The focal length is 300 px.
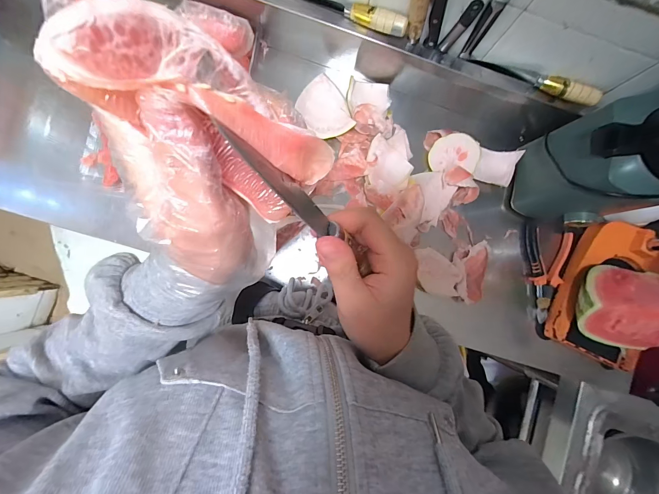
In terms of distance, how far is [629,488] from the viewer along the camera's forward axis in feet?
2.335

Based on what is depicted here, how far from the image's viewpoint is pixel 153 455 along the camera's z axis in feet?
0.444

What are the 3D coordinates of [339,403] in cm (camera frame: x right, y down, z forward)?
(0.6, 9.2, 17.6)

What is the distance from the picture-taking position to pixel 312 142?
0.155 meters

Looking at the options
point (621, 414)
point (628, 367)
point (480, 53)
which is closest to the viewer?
point (480, 53)

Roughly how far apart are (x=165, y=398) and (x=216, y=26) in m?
0.181

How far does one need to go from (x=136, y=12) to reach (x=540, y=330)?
2.301 feet

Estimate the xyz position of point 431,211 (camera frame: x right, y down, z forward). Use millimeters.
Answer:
(187, -64, 550)

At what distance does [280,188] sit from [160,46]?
2.87 inches

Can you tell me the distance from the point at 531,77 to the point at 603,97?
0.122m

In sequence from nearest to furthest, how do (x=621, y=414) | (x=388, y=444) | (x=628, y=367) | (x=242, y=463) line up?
1. (x=242, y=463)
2. (x=388, y=444)
3. (x=628, y=367)
4. (x=621, y=414)

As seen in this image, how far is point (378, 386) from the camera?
0.661 feet

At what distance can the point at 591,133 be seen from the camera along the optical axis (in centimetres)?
40.6

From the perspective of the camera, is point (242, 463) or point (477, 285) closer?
point (242, 463)

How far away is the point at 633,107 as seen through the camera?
40.0cm

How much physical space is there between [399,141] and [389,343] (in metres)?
0.407

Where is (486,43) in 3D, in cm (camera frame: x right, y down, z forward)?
(23.4, -30.4, 44.9)

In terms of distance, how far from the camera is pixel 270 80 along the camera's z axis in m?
0.597

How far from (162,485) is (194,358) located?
0.073 metres

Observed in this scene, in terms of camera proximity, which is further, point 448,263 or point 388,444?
point 448,263

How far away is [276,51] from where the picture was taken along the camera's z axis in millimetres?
563

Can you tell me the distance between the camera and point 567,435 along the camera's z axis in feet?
1.960

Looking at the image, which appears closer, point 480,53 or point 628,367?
point 480,53
